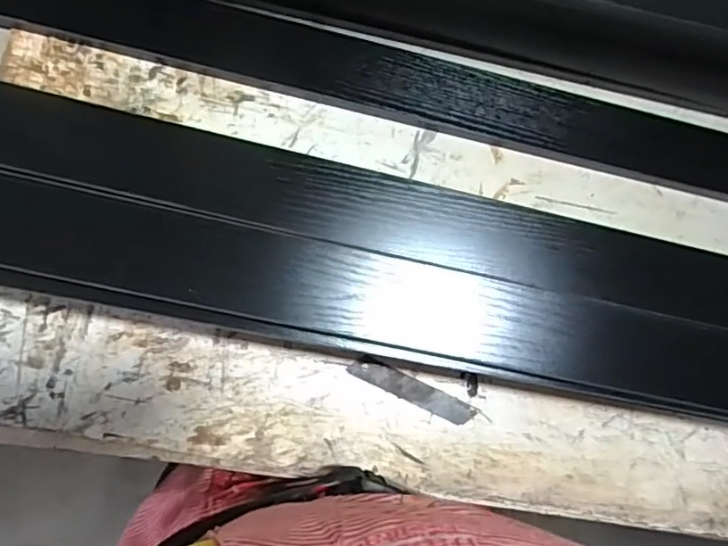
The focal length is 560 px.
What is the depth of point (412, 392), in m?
0.42
